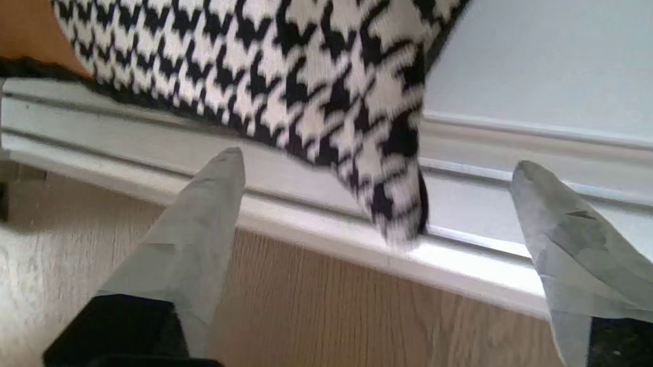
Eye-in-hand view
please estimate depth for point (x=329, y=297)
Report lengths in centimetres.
Point (x=329, y=297) sits about 37.2 centimeters away.
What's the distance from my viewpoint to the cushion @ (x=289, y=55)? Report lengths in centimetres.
That's 14.6 centimeters.
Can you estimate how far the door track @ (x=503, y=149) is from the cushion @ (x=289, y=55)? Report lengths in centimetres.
Straight line: 15.1 centimeters.
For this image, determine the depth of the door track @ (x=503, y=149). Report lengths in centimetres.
23.6 centimeters, roughly.
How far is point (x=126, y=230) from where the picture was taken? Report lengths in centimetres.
49.0 centimeters from the camera.
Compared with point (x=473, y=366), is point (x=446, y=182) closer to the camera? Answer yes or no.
yes
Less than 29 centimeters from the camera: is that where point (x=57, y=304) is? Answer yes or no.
no
